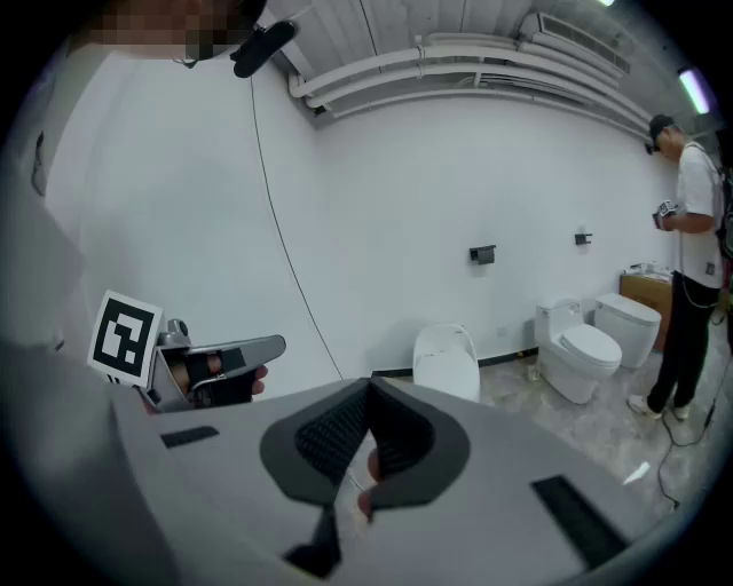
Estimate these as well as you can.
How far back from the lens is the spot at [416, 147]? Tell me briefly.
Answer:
1112 millimetres or so.
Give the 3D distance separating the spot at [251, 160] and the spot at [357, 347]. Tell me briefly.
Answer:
It comes to 1432 millimetres.
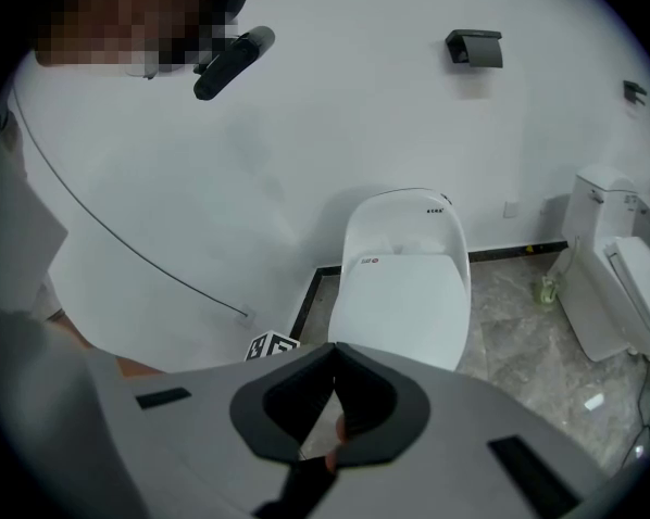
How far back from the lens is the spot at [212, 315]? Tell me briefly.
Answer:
583 millimetres or so.
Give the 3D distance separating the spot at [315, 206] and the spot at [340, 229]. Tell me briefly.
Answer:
It comes to 194 millimetres.
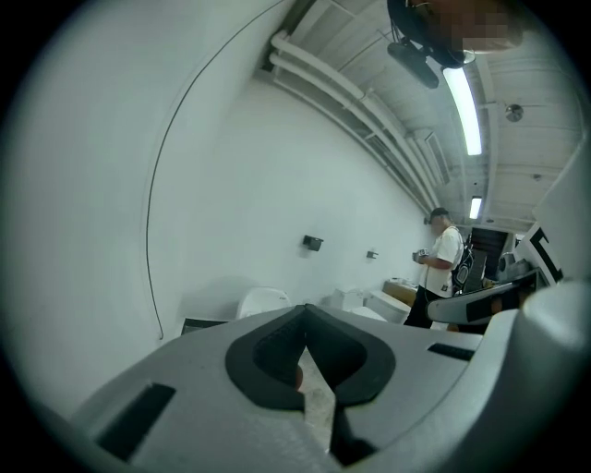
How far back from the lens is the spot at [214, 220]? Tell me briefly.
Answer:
1007 millimetres or so.
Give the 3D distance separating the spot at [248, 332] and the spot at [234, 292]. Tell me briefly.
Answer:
It comes to 1326 millimetres.
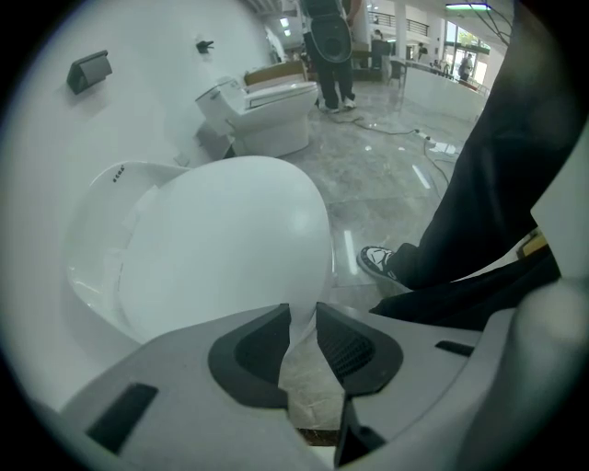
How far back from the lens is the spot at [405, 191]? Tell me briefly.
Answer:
634 millimetres or so.
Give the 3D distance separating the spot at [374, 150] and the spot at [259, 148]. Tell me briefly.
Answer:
It comes to 813 millimetres.
